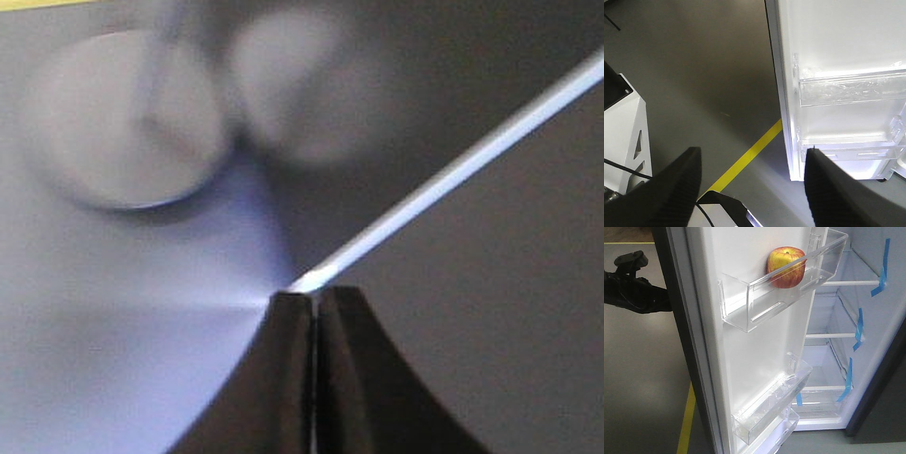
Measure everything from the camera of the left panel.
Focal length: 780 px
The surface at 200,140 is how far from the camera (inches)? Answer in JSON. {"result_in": 47.8}
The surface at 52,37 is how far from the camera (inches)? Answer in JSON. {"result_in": 49.6}
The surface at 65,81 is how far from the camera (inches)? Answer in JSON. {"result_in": 47.0}
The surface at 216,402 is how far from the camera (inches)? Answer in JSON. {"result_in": 3.4}
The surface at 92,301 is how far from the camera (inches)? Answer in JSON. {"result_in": 44.7}
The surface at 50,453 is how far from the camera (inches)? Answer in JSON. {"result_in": 42.0}
